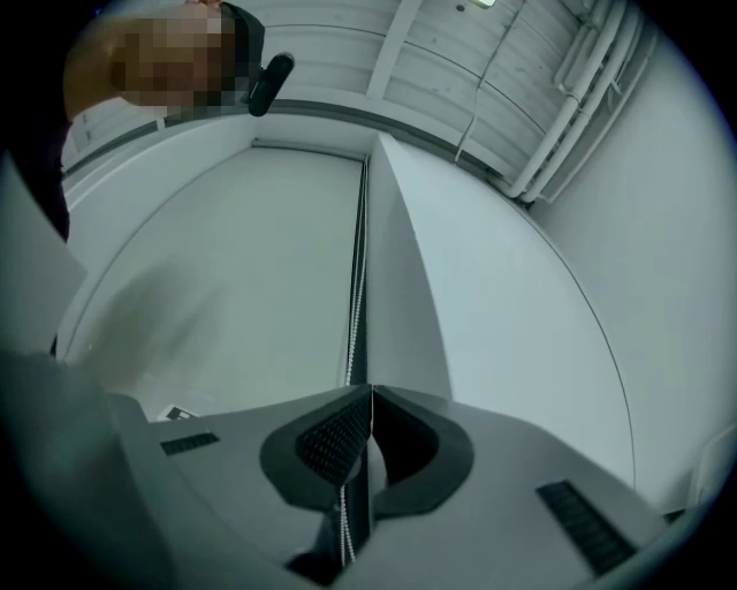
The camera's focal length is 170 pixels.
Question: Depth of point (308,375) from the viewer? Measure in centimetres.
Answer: Around 26.6 cm.

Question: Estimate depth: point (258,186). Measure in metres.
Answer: Looks like 0.531 m.

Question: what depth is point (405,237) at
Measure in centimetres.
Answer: 22.0 cm from the camera.

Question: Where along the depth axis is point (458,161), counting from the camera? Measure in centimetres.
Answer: 108.7 cm, roughly.

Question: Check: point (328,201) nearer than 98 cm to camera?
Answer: Yes

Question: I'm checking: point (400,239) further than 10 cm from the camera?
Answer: Yes

